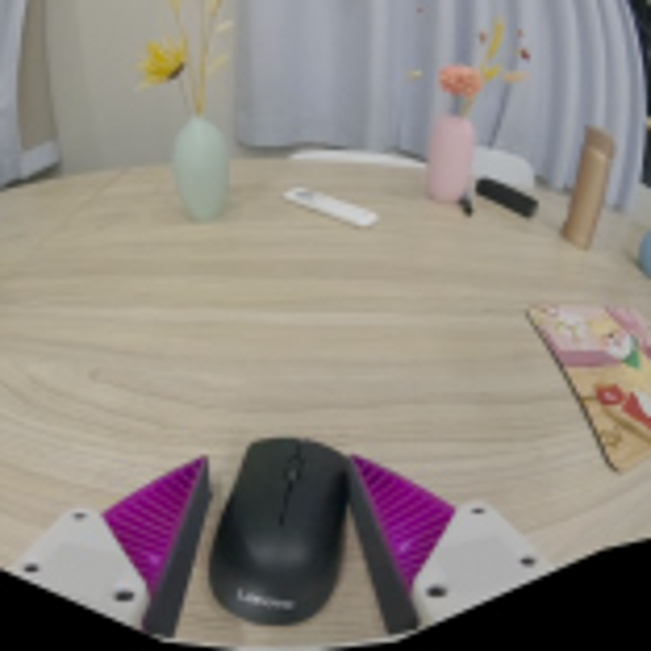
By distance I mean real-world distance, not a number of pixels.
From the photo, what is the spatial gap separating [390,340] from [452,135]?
382 millimetres

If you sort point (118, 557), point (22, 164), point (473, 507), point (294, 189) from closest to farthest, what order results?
point (118, 557)
point (473, 507)
point (294, 189)
point (22, 164)

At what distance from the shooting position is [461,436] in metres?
0.22

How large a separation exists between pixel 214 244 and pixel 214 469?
10.76 inches

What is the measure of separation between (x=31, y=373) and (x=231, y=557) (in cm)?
23.0

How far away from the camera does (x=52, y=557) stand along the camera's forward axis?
0.06 metres

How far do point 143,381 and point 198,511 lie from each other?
0.472ft

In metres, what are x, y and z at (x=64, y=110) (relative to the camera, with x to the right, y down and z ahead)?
(-0.843, -0.733, 0.817)

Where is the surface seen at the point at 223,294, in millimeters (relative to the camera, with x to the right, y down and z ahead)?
(-92, -29, 321)

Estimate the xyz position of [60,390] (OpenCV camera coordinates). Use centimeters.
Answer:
(-19.3, 4.9, 21.5)

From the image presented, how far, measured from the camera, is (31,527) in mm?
132

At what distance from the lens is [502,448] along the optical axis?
21.6cm

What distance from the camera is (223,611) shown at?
128mm

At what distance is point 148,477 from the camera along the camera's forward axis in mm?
179

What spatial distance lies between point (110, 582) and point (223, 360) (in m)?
0.20

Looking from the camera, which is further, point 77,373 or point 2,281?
point 2,281

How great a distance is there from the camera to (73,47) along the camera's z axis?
2.211ft

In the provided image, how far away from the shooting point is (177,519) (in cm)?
10.3

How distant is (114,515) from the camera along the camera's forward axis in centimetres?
9.2

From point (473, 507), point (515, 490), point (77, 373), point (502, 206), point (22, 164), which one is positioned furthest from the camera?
point (22, 164)

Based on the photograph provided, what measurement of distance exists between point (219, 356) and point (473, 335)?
21.4cm

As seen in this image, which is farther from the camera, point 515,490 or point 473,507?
point 515,490

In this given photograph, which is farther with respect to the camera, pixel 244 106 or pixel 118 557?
pixel 244 106
